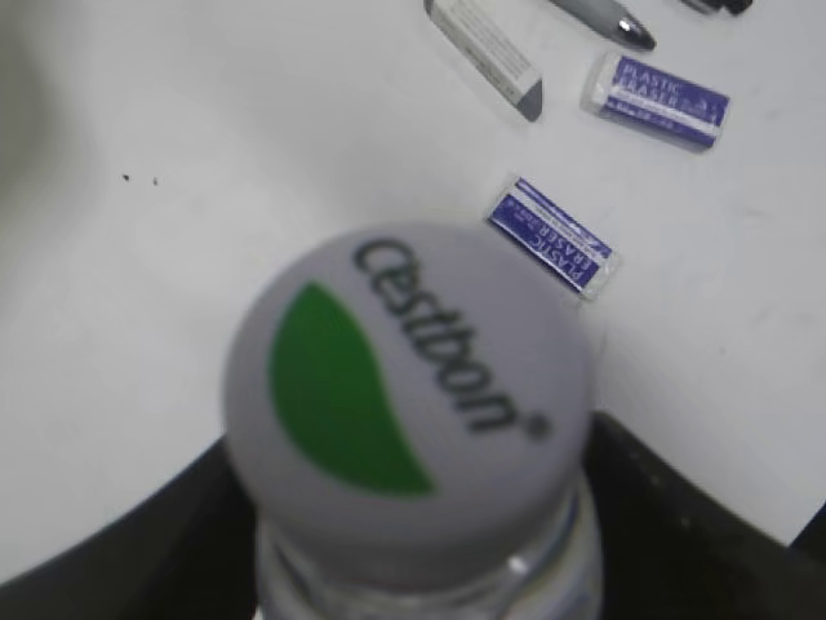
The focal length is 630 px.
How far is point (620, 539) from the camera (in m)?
0.096
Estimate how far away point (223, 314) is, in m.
0.240
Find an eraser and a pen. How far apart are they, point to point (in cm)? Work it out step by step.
Eraser: pixel (626, 91), depth ≈ 23.6 cm
Pen: pixel (609, 18), depth ≈ 24.1 cm
Gap in the image plane ≈ 2.9 cm
Depth gap = 24.1 − 23.6 = 0.5 cm
Total distance = √(gap in the image plane² + depth gap²) = √(2.9² + 0.5²) = 2.9 cm
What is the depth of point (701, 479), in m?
0.246
